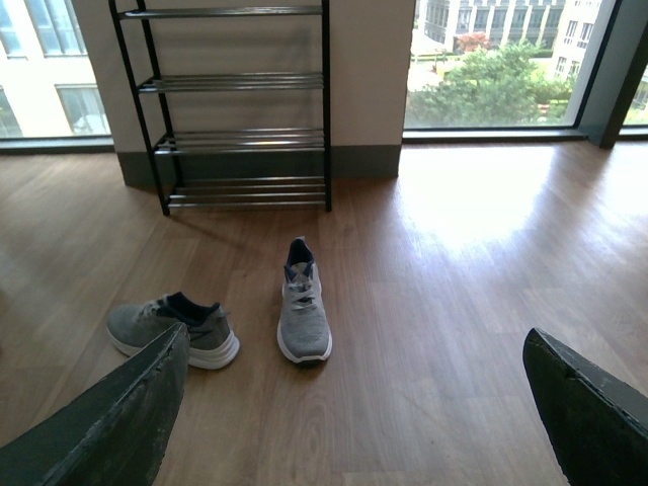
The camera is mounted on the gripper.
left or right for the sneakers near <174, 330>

Easy: left.

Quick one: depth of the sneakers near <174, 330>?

The depth is 9.4 cm.

